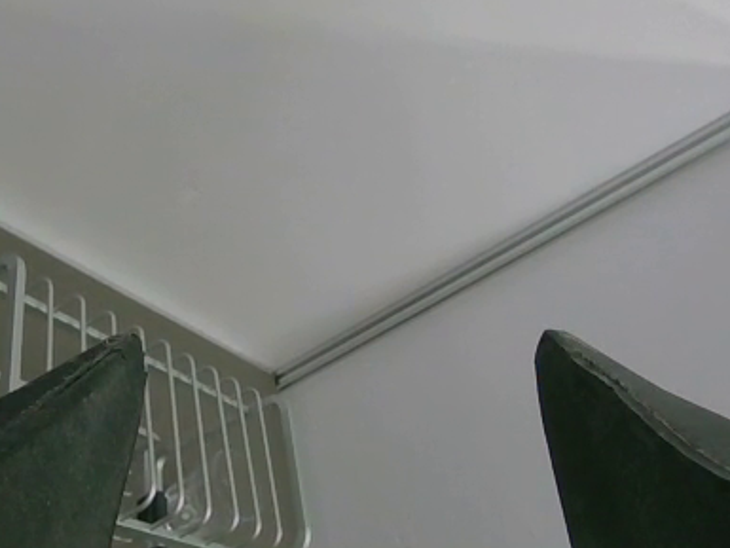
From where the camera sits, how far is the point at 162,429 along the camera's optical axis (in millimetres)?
915

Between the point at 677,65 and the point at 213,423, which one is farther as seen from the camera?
the point at 213,423

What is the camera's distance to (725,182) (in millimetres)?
1018

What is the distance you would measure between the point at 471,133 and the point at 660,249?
1.038 ft

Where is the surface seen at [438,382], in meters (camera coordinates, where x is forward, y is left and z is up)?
(1.124, -0.110, -0.162)

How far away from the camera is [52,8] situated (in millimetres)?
684

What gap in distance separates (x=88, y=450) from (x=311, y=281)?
0.996 metres

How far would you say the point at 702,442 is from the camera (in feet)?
0.299

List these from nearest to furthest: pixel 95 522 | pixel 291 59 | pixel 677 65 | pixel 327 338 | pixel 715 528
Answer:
pixel 715 528 < pixel 95 522 < pixel 291 59 < pixel 677 65 < pixel 327 338

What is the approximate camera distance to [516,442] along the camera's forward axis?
1.022 metres

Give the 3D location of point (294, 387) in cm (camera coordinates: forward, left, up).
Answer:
(126.3, 12.1, -19.3)

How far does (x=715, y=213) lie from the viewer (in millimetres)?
1008

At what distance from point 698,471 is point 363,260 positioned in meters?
1.019

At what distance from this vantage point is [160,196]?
2.975 feet

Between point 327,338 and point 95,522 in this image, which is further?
point 327,338

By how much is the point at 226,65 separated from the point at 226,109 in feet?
0.195

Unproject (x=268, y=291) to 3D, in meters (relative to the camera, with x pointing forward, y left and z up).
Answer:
(1.108, 0.146, -0.025)

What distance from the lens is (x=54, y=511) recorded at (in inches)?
4.03

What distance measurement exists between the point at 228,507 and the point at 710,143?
81.6cm

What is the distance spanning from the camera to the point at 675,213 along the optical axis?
1036mm

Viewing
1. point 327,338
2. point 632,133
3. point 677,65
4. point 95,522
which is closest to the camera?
point 95,522

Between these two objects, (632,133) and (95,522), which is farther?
(632,133)

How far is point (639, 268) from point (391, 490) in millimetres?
473
